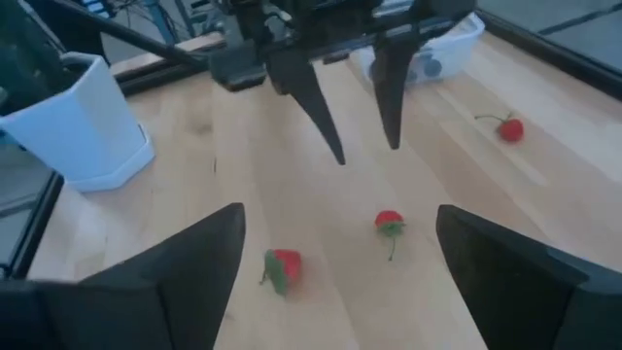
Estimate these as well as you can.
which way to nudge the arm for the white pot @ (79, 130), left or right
left

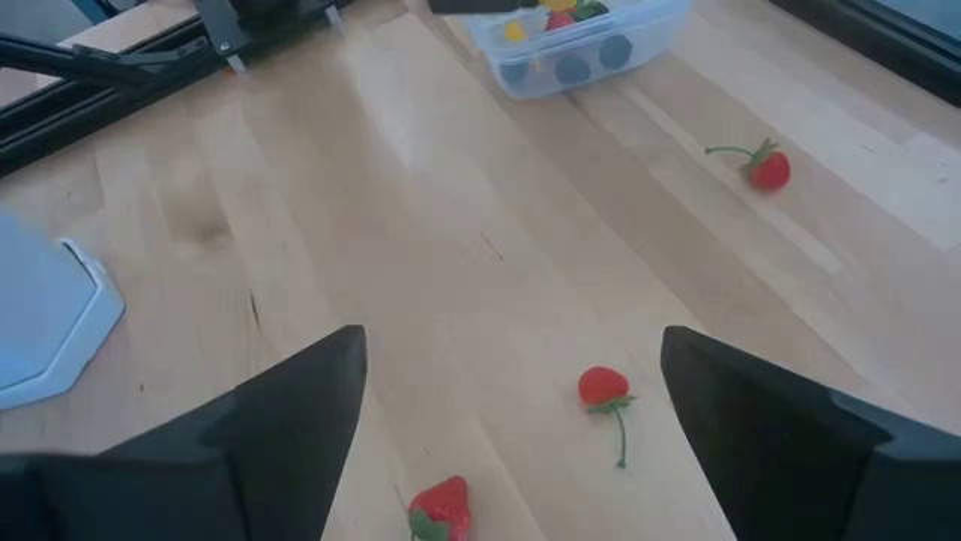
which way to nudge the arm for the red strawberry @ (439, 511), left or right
left

